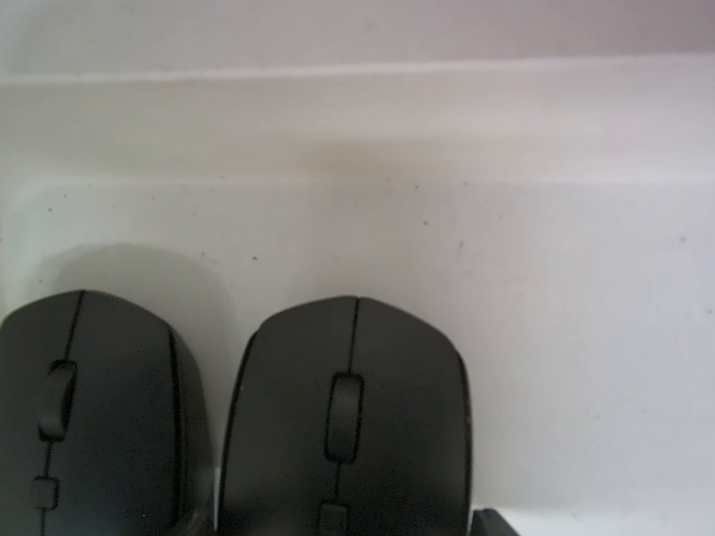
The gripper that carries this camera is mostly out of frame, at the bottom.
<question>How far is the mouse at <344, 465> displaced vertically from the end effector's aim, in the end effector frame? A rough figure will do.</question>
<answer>To bring the jaws onto the mouse at <344, 465> vertically in the wrist view, the gripper should travel 24 mm up.</answer>
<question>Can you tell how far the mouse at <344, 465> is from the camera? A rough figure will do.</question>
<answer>Along the camera's viewing axis, the mouse at <344, 465> is 82 mm out.</answer>
